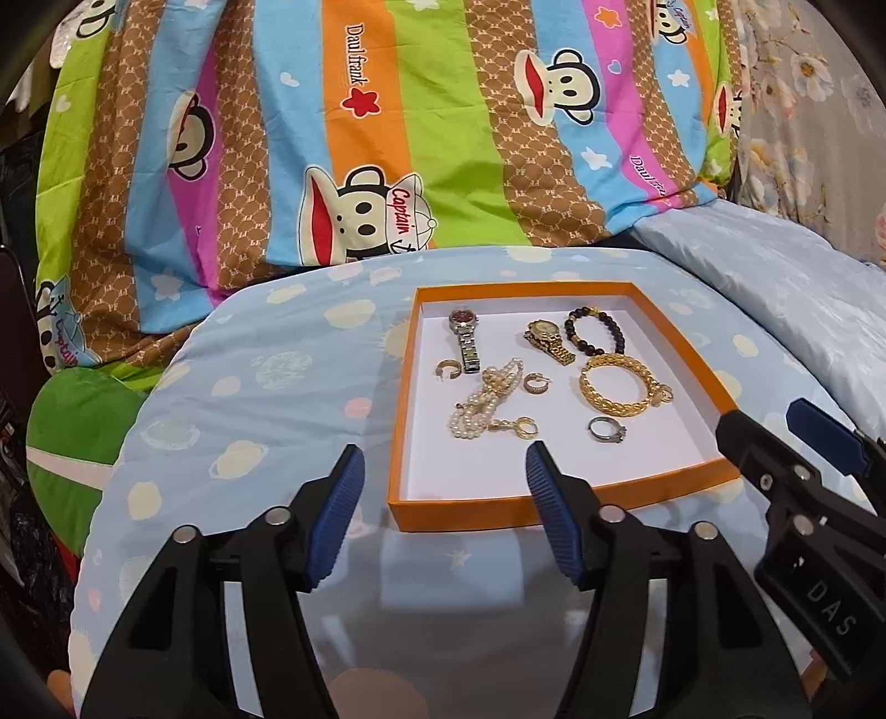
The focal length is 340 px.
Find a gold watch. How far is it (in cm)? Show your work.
Location: (549, 340)
Edges: (527, 324), (575, 354)
Size in the image = sqrt((575 - 527)^2 + (354 - 324)^2) = 57 px
Real size: about 4.5 cm
Depth = focal length * real size / size in the image = 340 * 4.5 / 57 = 26.8 cm
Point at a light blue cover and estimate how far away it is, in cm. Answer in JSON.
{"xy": [250, 399], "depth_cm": 23.4}
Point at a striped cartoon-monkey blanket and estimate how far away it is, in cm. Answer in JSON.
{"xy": [388, 139], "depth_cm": 46.1}
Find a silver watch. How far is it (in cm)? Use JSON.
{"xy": [467, 338], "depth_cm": 26.9}
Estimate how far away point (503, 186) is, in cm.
50.5
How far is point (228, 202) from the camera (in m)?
0.467
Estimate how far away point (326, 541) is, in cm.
7.6
